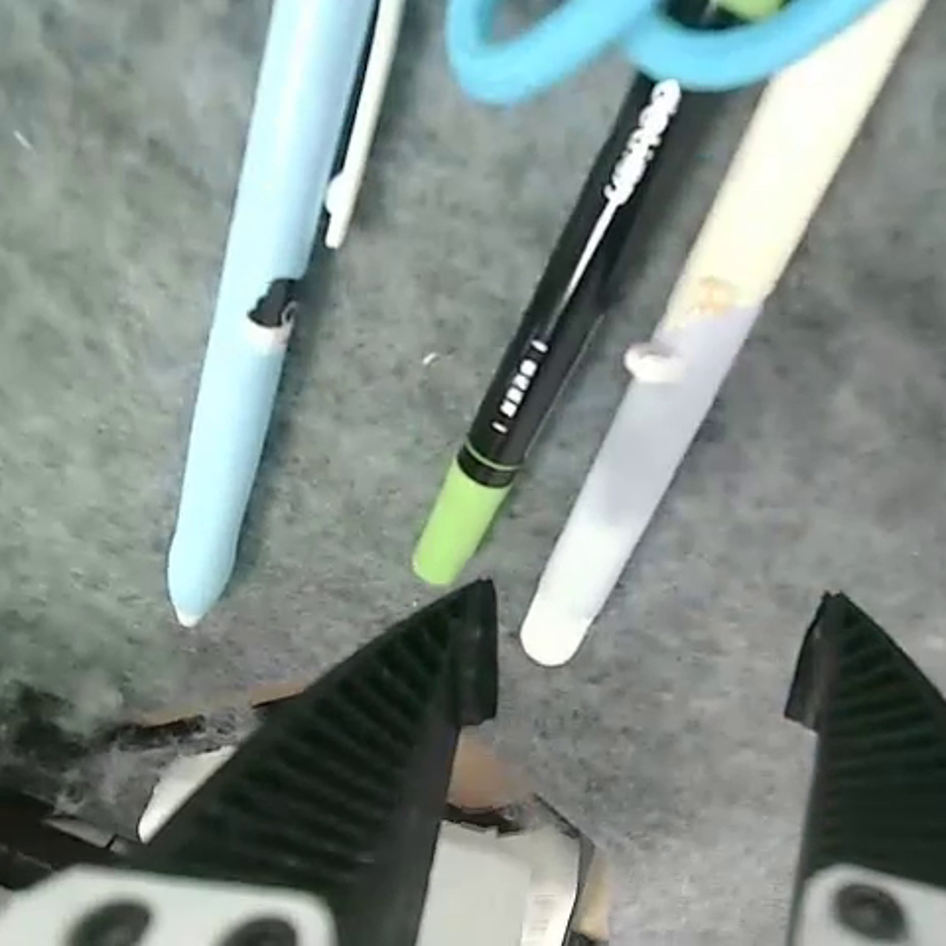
**Question:** After flipping this image so top swaps with bottom, is the light blue pen at (270, 274) on the left or right?
a) left b) right
**Answer:** a

**Question:** In image coordinates where x increases rightward, what sign, positive or negative, does the horizontal displacement from the light blue pen at (270, 274) to the white pen at (714, 334) have?
a) positive b) negative
**Answer:** a

**Question:** On which side should I place a label so it sits over the white pen at (714, 334), left or right?
a) left b) right
**Answer:** b

